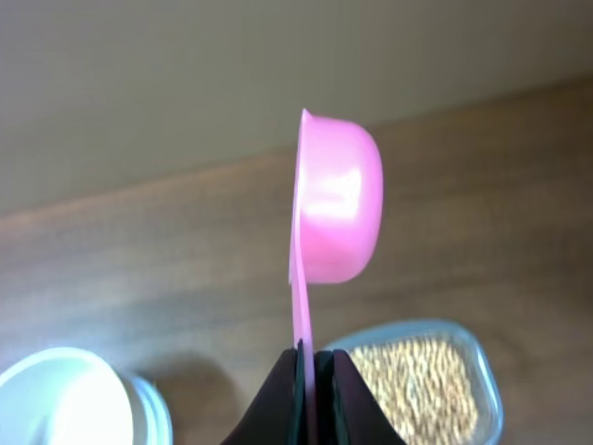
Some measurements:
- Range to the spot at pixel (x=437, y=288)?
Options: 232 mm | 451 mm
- 451 mm
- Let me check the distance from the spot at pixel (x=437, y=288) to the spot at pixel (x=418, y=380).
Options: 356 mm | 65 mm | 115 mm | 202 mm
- 115 mm
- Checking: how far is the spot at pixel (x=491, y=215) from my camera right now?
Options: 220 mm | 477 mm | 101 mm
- 477 mm
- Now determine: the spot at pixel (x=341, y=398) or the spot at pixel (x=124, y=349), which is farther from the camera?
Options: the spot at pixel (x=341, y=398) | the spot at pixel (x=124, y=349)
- the spot at pixel (x=124, y=349)
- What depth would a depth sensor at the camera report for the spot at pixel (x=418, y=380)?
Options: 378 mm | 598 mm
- 378 mm
